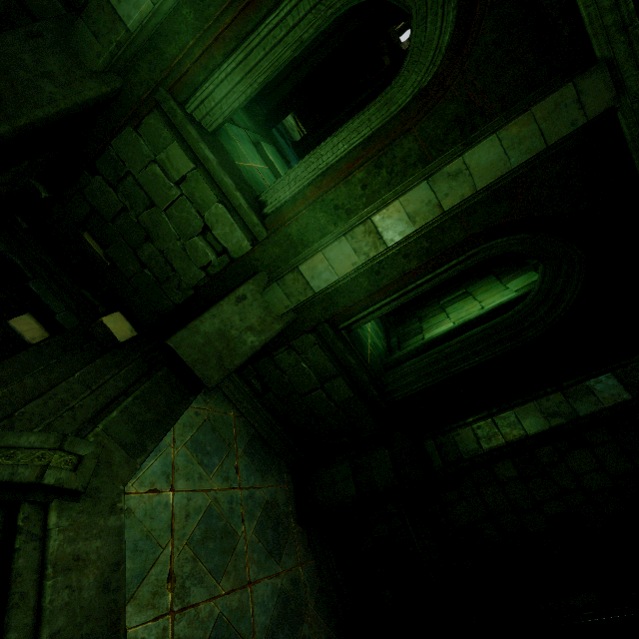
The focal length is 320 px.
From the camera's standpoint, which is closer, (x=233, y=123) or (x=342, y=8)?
(x=342, y=8)

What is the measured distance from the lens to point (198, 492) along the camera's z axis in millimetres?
4391

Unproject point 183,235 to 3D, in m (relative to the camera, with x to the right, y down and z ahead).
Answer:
(-2.18, -1.35, 5.11)

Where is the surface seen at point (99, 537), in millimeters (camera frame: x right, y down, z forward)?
(-2231, 2211, 3238)

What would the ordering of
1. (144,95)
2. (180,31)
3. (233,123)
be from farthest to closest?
(233,123) → (144,95) → (180,31)

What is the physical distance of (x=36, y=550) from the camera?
2.86 m

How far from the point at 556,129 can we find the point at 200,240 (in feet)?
16.1

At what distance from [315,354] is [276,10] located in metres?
4.85

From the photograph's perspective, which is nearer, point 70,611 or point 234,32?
point 70,611

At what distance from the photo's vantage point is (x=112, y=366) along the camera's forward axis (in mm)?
4789

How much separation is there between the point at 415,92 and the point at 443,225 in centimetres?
174

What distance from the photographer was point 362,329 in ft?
22.7

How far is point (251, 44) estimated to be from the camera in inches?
165

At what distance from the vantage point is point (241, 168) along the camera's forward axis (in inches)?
213

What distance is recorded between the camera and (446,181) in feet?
13.2

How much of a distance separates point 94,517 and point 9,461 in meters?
0.96

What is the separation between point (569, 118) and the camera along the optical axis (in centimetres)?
360

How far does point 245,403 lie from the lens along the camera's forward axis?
5938 millimetres

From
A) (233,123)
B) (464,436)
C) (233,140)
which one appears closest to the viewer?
(464,436)

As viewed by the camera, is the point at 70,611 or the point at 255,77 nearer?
the point at 70,611

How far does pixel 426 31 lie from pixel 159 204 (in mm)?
4316

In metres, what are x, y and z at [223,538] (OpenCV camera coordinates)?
(-1.32, 2.99, 4.36)

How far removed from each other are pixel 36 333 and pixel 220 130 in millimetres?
4448
